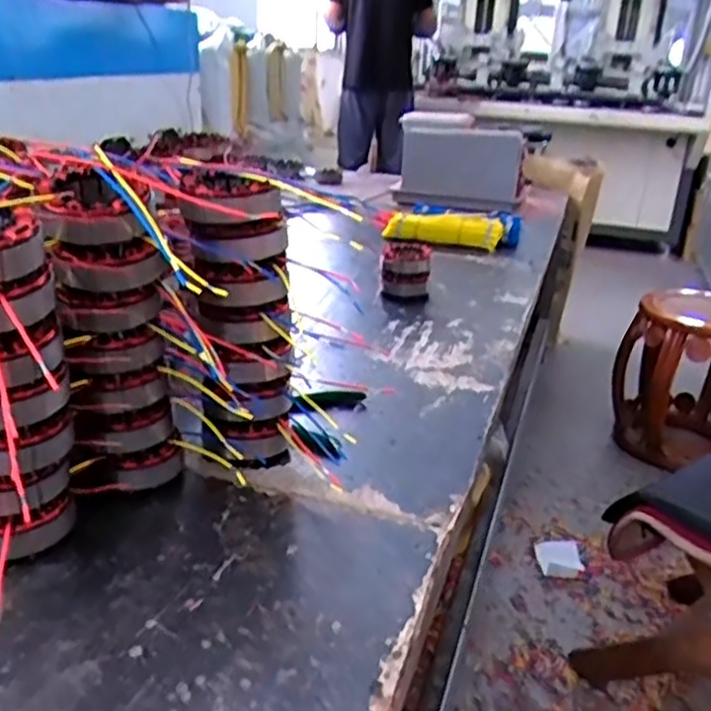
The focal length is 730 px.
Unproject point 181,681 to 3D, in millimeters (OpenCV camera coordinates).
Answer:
(-110, 206, 463)

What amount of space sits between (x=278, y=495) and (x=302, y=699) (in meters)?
0.22

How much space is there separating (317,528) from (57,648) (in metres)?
0.22

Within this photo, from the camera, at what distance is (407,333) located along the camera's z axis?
3.495 ft

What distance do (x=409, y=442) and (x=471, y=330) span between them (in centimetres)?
36.4

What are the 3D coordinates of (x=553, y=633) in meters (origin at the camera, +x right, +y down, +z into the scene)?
(0.342, 0.480, 1.267)

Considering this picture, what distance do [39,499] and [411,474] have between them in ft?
1.08

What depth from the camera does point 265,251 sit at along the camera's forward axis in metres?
0.67

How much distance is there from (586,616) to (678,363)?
2.270 feet

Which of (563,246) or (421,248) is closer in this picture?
(421,248)

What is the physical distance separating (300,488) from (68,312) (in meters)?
0.25

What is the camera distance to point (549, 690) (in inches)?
45.58

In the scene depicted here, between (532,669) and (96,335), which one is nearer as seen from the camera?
(96,335)

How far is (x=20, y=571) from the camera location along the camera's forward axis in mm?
555

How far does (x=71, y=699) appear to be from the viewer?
1.474 feet

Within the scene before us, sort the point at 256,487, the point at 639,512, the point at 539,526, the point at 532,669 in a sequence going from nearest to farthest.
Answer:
the point at 256,487 < the point at 639,512 < the point at 532,669 < the point at 539,526

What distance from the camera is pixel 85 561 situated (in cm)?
57.0

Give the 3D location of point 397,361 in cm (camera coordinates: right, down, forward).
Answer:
(5.6, 0.9, 97.8)

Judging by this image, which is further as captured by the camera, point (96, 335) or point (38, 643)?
point (96, 335)

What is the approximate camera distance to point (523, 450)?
5.753 feet

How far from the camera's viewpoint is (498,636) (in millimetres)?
1247

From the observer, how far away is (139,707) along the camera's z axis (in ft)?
1.46

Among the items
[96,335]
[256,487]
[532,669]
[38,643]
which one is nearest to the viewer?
[38,643]
